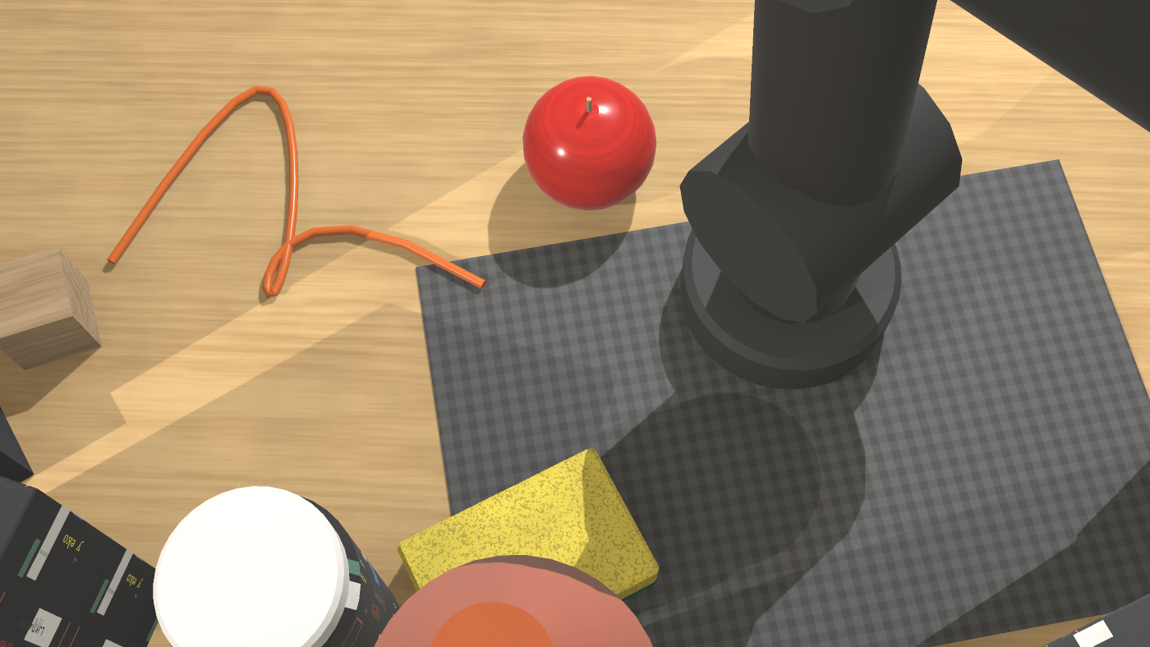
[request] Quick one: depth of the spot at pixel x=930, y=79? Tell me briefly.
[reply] Depth: 72.0 cm.
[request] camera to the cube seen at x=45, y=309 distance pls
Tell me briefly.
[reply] Somewhere near 62.9 cm.
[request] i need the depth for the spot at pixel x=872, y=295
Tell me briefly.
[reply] I'd estimate 63.0 cm.
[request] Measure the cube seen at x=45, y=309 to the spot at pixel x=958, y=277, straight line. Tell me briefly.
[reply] Estimated: 46.3 cm.
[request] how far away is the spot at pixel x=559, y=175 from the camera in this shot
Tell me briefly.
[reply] It's about 64.6 cm away.
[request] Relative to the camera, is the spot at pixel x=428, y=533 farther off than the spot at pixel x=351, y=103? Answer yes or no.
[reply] no
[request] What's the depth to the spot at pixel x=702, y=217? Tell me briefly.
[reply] Its depth is about 56.8 cm.
